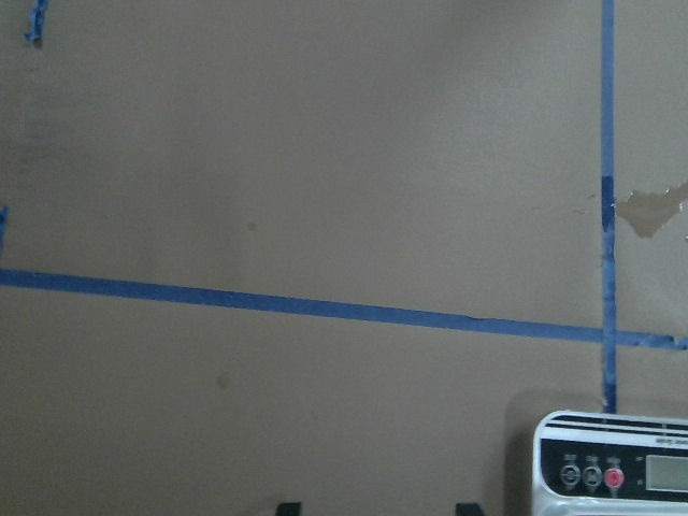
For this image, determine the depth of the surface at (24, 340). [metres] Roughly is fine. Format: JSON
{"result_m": 0.30}
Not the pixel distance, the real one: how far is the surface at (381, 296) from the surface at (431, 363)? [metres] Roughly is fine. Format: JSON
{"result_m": 0.06}
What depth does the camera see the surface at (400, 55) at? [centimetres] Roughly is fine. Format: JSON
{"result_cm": 36}
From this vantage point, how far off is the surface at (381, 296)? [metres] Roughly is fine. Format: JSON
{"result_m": 0.33}
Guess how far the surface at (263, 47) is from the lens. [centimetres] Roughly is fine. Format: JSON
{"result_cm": 35}
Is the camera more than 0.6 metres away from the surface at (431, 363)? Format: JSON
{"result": false}
